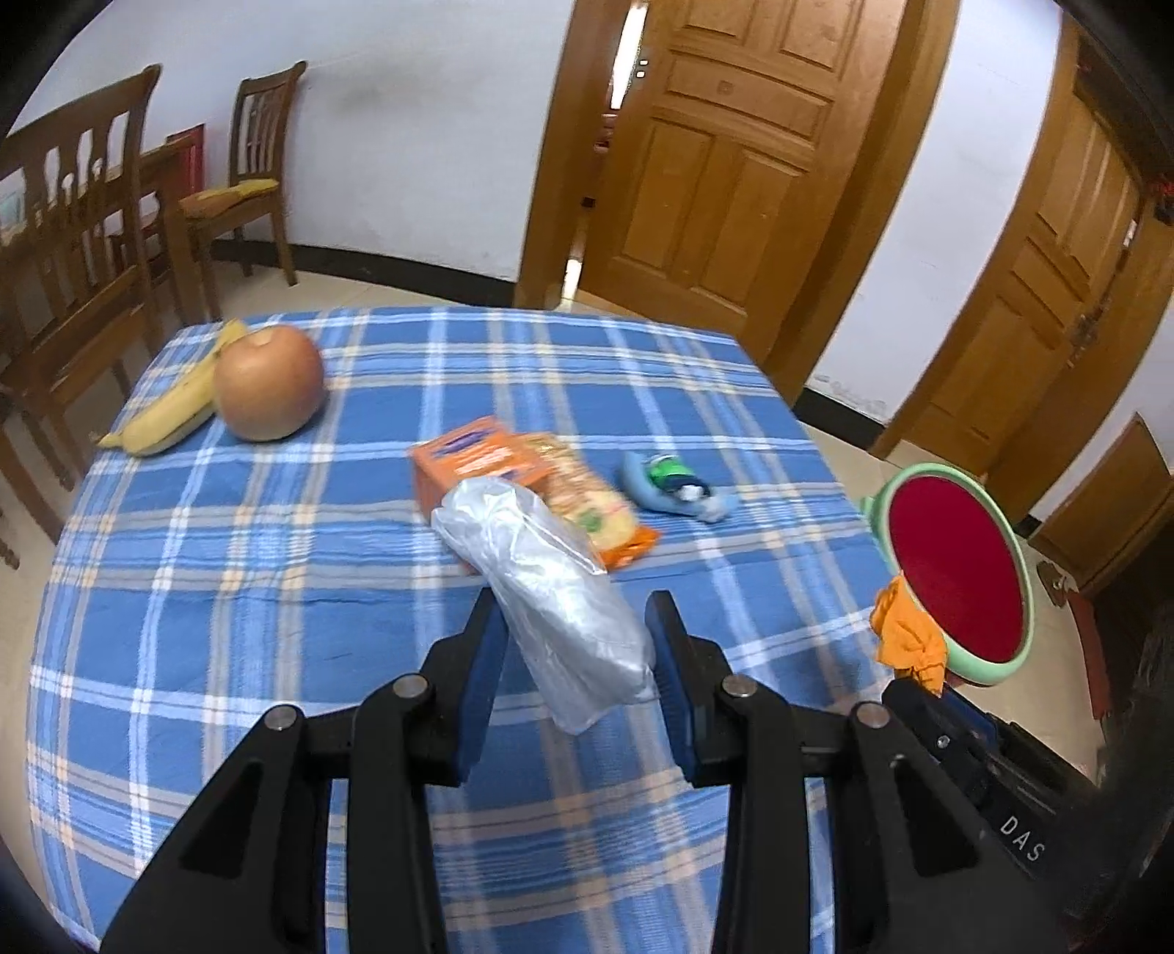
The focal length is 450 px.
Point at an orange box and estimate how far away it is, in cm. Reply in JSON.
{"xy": [478, 448], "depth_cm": 20.0}
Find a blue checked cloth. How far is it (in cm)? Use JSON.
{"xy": [226, 577], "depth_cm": 16.9}
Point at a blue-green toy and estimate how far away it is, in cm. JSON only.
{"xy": [662, 485], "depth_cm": 24.2}
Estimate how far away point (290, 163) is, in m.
1.11
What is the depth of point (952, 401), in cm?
135.6
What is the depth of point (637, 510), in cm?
25.5
